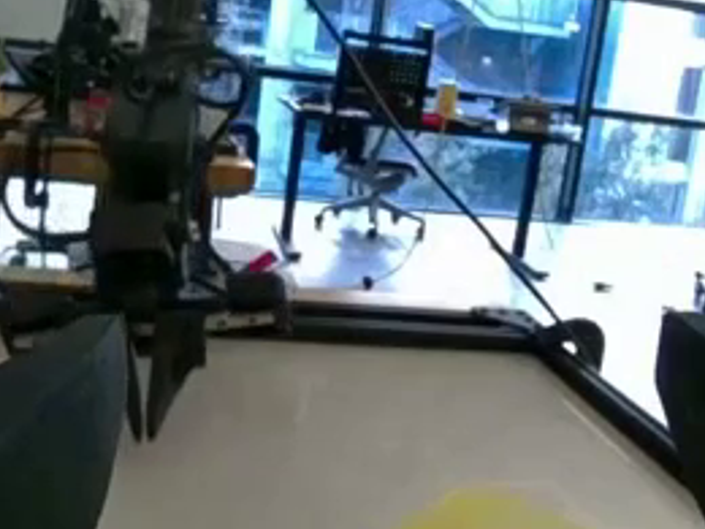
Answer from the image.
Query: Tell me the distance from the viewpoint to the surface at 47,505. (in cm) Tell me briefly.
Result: The estimated depth of the surface at 47,505 from the camera is 8.0 cm.
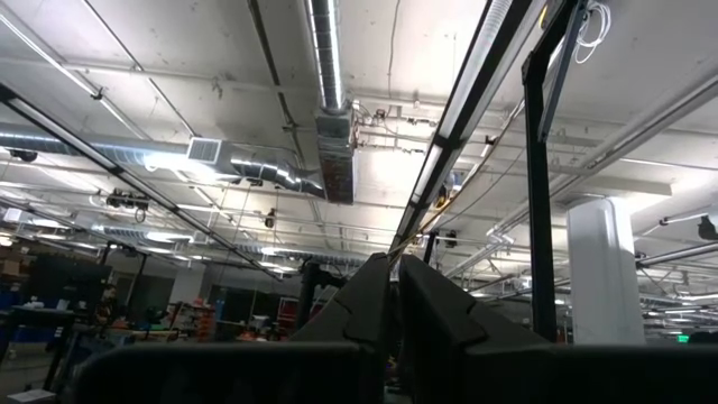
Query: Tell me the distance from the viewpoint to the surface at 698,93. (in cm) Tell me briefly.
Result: The estimated depth of the surface at 698,93 from the camera is 215.5 cm.
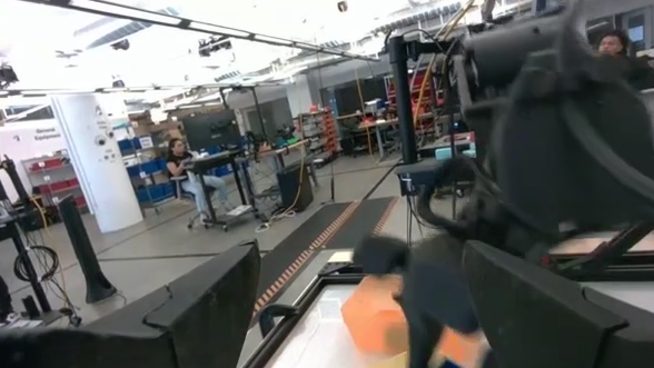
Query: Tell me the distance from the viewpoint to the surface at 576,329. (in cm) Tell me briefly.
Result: The estimated depth of the surface at 576,329 from the camera is 6.3 cm.
